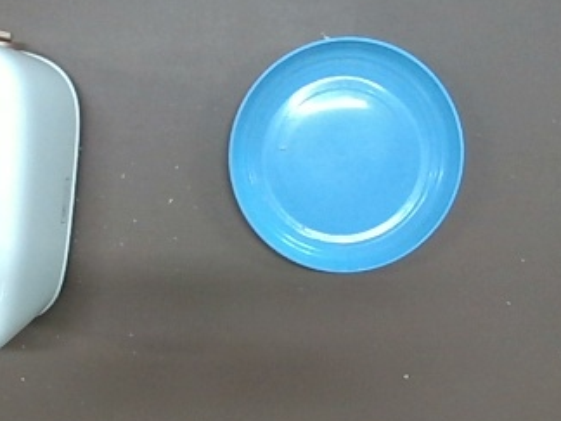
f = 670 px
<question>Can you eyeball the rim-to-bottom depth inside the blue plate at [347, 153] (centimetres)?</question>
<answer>1.8 centimetres</answer>
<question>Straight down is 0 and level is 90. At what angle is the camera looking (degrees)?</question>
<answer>8°</answer>
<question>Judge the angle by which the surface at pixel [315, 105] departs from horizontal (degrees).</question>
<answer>4°</answer>
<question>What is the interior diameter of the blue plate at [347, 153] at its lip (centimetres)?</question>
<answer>18.6 centimetres</answer>
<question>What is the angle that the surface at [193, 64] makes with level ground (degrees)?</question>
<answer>0°</answer>
